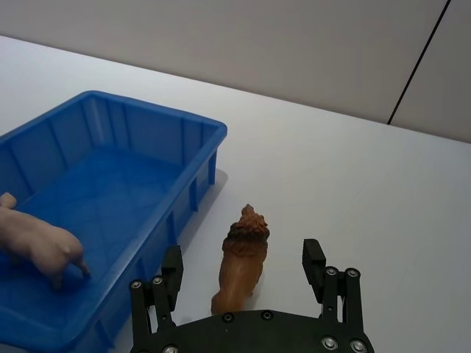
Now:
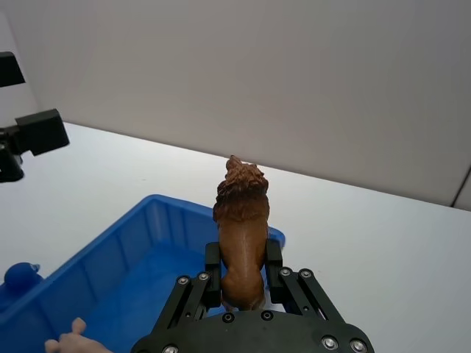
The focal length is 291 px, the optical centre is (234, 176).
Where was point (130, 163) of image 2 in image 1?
[68, 76]
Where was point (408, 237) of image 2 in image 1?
[346, 145]
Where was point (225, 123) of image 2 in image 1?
[174, 36]
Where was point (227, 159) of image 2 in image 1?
[176, 77]
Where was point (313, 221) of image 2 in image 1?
[259, 131]
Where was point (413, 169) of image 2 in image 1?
[356, 86]
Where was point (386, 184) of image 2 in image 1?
[331, 103]
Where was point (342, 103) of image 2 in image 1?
[293, 13]
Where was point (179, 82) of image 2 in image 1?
out of view
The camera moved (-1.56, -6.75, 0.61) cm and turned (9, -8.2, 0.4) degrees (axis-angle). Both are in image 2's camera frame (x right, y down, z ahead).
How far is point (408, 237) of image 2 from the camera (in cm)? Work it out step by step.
In image 1: (346, 145)
Lens distortion: small
Corrected for the turn = (346, 145) rotated by (-9, 8.2, -0.4) degrees = (396, 189)
Parallax in y = 189 − 237 = -48 px
Pixels from centre = 189 − 176 = 13 px
Depth = (focal length × move down − pixels from centre × move ahead) / parallax = (291 × (-6.75) − 13 × 0.61) / (-48) = (-1964.25 − 7.93) / (-48) = -1972.18 / (-48) = 41.1 cm
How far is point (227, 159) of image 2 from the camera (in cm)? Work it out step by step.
In image 1: (176, 77)
Lens distortion: small
Corrected for the turn = (176, 77) rotated by (-9, 8.2, -0.4) degrees = (219, 127)
Parallax in y = 127 − 159 = -32 px
Pixels from centre = 127 − 176 = -49 px
Depth = (focal length × move down − pixels from centre × move ahead) / parallax = (291 × (-6.75) − (-49) × 0.61) / (-32) = (-1964.25 − (-29.89)) / (-32) = -1934.36 / (-32) = 60.4 cm
